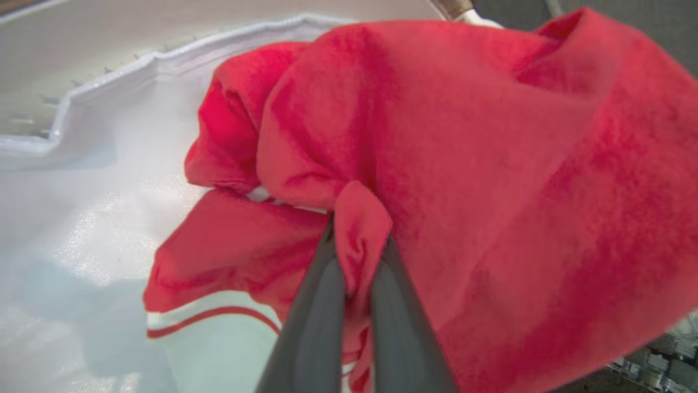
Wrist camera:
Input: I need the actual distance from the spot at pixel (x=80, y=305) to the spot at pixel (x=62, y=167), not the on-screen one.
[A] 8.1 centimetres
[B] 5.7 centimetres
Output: [A] 8.1 centimetres
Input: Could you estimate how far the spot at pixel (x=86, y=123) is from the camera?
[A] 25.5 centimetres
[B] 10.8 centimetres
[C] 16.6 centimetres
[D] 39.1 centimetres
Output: [B] 10.8 centimetres
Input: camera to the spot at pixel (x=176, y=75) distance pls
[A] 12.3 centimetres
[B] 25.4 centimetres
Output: [A] 12.3 centimetres
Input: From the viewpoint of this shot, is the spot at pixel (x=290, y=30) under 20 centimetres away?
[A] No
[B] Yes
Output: [B] Yes
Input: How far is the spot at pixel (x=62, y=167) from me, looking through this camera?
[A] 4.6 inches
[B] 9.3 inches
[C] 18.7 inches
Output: [A] 4.6 inches
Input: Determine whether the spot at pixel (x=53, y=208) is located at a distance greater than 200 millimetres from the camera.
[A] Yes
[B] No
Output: [B] No
